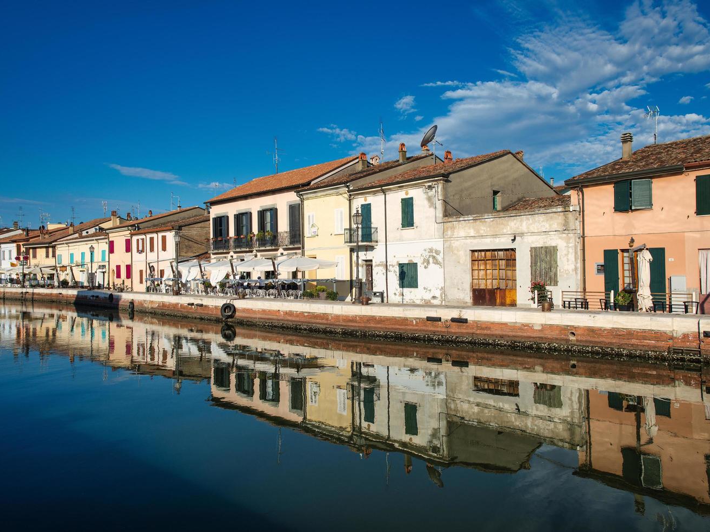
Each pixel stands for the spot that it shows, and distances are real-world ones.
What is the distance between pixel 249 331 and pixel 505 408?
1593 cm

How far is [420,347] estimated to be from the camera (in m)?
18.6

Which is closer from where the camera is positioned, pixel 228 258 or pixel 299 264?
pixel 299 264

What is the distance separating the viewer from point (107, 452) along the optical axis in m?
8.90

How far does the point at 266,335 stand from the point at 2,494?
1621cm

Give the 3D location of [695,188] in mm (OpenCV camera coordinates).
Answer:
(11439, -2624, 17002)

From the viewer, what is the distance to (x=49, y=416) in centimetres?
1114

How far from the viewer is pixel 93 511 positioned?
22.0ft

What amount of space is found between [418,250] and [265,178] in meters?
17.5

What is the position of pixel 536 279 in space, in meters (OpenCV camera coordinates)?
(7.35, 0.56, 20.35)

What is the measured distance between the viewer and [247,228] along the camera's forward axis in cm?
3352

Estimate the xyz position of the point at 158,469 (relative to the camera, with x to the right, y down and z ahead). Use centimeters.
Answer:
(-317, 330, 807)

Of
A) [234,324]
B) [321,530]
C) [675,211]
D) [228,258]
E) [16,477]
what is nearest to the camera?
[321,530]

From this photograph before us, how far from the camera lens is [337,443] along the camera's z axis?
9.45 meters

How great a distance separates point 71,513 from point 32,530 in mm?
505

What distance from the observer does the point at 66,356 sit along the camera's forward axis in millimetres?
19393

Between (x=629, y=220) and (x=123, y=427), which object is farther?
(x=629, y=220)

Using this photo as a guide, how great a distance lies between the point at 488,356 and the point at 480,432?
729 centimetres

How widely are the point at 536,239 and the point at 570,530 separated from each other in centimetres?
1568

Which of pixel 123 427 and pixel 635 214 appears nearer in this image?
pixel 123 427

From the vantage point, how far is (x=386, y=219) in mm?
25159

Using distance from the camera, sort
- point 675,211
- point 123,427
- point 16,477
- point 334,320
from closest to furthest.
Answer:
point 16,477 < point 123,427 < point 675,211 < point 334,320

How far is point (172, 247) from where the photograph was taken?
40.5m
